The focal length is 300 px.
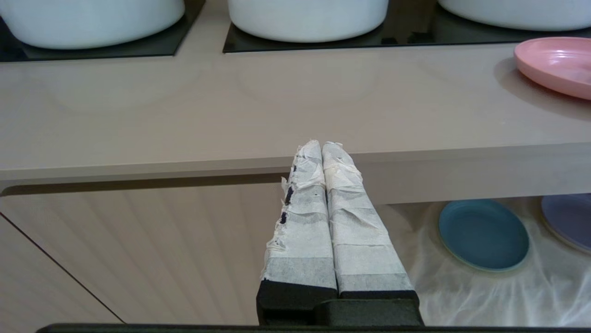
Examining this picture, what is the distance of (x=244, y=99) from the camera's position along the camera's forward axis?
1.377 feet

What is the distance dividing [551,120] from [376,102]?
212 millimetres

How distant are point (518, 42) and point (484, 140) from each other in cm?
33.9

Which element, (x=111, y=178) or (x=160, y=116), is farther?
(x=160, y=116)

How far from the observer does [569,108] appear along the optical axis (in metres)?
0.389

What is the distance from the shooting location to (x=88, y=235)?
0.408 meters

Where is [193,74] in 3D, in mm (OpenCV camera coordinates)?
(-163, -152, 479)

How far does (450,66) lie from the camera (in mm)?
482

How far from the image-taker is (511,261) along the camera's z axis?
68.0cm

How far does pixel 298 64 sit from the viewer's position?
0.497m

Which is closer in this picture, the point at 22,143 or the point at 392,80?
the point at 22,143

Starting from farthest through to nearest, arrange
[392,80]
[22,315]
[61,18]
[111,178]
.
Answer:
1. [22,315]
2. [61,18]
3. [392,80]
4. [111,178]

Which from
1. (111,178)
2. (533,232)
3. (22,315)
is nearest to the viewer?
(111,178)

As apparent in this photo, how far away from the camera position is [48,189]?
1.179ft

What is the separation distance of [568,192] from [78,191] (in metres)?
0.648

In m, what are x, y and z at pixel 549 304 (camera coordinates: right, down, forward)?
(0.583, 0.309, 0.689)

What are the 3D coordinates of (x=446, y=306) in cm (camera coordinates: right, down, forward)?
(34.1, 31.1, 67.9)

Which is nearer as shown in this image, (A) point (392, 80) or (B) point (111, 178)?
(B) point (111, 178)

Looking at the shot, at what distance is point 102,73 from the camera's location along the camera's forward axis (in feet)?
1.600

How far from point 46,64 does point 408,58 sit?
0.620 metres

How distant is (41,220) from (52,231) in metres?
0.023

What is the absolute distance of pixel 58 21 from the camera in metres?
0.503

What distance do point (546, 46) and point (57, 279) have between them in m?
0.881
